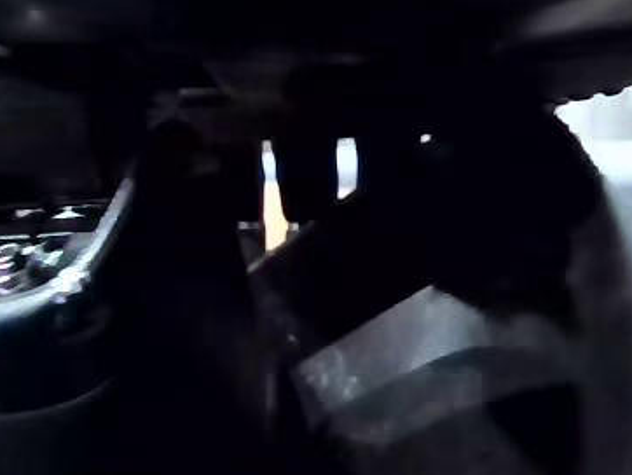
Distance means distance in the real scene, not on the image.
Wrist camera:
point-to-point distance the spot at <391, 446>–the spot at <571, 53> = 2.1 in
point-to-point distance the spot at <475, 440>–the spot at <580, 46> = 2.0 in
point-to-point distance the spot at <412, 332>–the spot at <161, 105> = 1.8 in
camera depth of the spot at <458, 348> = 3.0 in
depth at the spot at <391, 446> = 2.9 in
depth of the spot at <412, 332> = 3.0 in
